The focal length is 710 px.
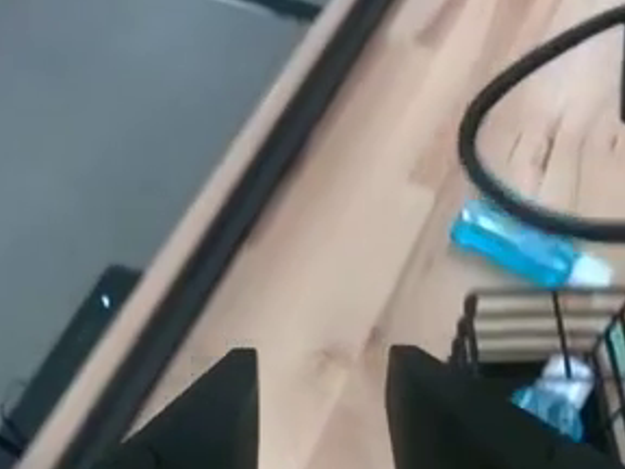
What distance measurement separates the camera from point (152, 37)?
183.3 cm

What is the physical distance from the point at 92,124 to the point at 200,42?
0.360 meters

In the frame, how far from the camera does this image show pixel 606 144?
0.470 m

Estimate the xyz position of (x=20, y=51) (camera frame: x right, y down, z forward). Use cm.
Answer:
(-78.2, -49.2, 183.9)

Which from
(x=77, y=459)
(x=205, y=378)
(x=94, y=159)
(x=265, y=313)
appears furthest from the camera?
(x=94, y=159)

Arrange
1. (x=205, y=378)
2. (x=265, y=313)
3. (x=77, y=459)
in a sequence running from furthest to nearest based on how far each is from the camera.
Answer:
(x=265, y=313) → (x=77, y=459) → (x=205, y=378)

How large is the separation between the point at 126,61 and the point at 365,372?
1570mm

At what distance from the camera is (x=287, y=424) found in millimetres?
385

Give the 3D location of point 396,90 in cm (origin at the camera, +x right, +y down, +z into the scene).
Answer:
(5.9, -10.2, 50.7)

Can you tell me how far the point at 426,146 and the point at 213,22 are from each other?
1497 millimetres

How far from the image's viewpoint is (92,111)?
5.599 ft

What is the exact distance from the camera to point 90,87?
175.1 cm

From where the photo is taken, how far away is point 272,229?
45.2 centimetres

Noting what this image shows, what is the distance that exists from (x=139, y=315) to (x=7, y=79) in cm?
160.3

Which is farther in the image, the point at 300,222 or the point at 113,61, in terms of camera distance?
the point at 113,61

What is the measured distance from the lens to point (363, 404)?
389 millimetres

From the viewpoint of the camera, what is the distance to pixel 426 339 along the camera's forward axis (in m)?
0.407

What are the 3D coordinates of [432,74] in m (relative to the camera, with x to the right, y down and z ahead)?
(0.085, -0.114, 0.512)

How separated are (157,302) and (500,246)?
0.673 ft

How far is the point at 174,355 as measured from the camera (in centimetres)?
40.9

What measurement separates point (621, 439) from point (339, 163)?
0.234m

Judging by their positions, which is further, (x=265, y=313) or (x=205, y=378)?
(x=265, y=313)

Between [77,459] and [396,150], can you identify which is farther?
[396,150]
